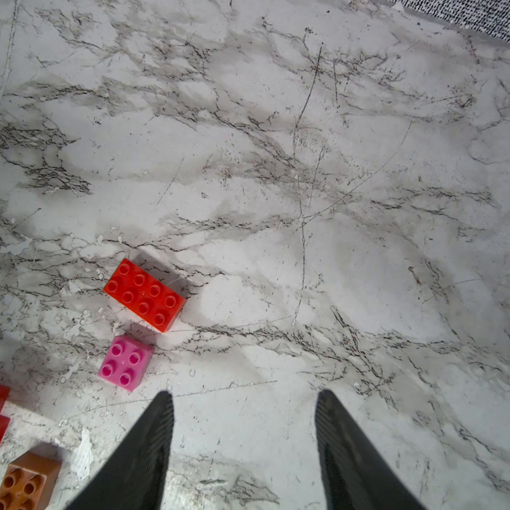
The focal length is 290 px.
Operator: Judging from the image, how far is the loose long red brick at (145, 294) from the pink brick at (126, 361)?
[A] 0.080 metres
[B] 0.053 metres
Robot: [B]
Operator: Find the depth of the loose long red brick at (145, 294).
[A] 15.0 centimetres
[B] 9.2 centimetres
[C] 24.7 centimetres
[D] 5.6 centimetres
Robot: [C]
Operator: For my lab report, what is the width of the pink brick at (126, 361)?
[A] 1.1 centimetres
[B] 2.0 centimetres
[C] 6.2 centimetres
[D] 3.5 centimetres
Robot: [D]
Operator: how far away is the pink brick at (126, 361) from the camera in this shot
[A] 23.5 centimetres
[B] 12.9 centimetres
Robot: [A]
